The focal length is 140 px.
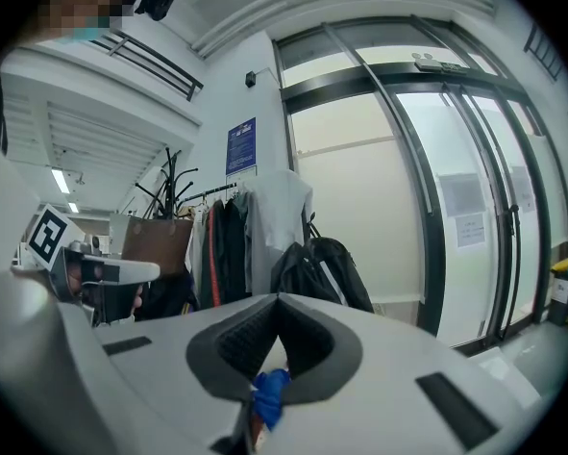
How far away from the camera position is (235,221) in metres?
0.62

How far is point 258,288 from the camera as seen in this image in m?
0.51

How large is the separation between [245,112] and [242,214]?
1045mm

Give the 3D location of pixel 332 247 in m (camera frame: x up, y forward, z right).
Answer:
(-0.088, 0.615, 0.210)

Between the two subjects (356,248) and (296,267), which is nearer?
(296,267)

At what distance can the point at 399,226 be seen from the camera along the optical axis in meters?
0.86

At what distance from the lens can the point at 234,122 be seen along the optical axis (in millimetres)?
1079

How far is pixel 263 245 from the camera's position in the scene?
57.1 centimetres

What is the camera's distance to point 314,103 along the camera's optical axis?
45.88 inches

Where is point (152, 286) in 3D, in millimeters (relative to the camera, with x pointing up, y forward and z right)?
(-271, 488, -593)

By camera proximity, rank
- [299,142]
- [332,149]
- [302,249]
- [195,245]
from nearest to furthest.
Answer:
[302,249] → [195,245] → [332,149] → [299,142]

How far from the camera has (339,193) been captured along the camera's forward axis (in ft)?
3.44

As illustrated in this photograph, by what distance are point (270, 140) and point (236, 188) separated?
42.5 cm

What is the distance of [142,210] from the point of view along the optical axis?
0.59m

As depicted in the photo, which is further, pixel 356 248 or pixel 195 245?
pixel 356 248

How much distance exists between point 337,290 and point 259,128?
3.825 feet

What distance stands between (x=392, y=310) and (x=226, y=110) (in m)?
2.30
